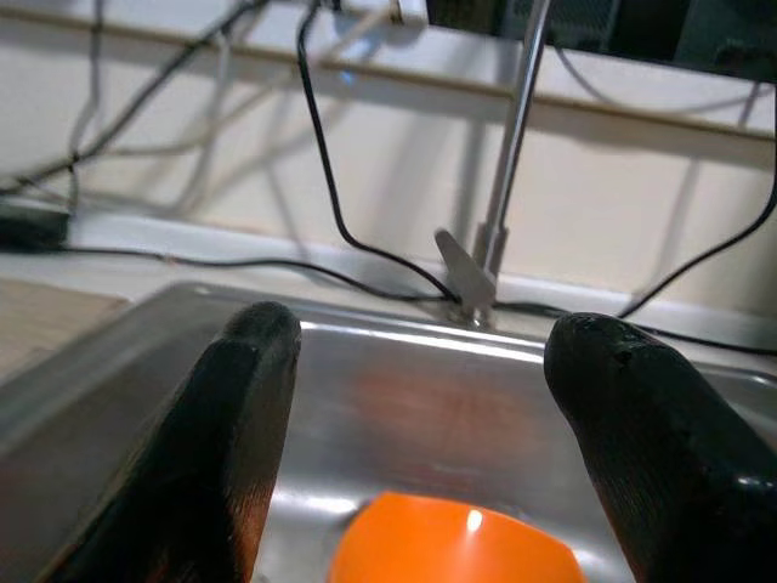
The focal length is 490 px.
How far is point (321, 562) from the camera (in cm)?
37.3
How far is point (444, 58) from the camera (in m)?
0.41
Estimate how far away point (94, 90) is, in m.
0.44
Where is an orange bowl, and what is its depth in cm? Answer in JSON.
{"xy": [494, 547], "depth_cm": 36.7}
